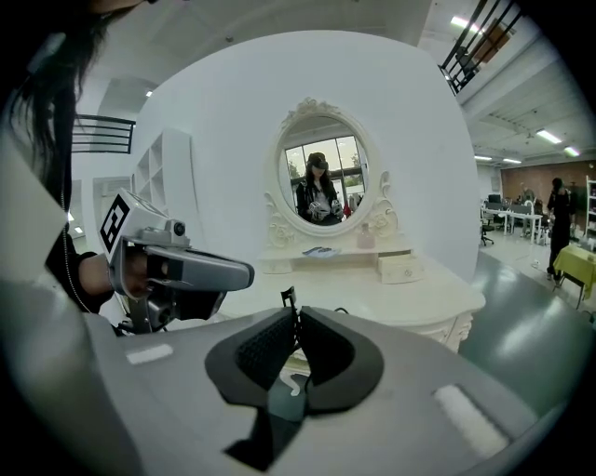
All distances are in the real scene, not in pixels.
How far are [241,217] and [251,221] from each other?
8.6 cm

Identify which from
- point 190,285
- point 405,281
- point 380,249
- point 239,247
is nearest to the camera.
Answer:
point 190,285

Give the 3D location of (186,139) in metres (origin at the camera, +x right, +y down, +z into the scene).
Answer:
(-0.933, -0.815, 0.851)

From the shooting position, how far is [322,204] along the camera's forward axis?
694 millimetres

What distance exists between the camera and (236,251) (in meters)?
0.93

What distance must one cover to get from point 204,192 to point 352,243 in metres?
1.09

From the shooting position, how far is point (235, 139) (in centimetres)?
74.3

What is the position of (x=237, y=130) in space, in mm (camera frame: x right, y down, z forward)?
(-387, -674, 723)

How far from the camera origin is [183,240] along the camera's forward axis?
153 mm

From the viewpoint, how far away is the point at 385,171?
1.760 feet

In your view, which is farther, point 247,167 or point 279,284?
point 247,167

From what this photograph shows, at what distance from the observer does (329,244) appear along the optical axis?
685 millimetres

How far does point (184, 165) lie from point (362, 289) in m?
1.42

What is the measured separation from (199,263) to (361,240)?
58.4 cm

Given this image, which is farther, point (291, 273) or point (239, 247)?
point (239, 247)

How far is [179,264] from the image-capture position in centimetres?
9.8

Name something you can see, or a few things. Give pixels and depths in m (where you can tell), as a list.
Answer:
- oval mirror [322,183]
- pink bottle [366,239]: 0.557 m
- small cream drawer box [399,269]: 0.403 m

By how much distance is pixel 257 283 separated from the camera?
2.087 ft
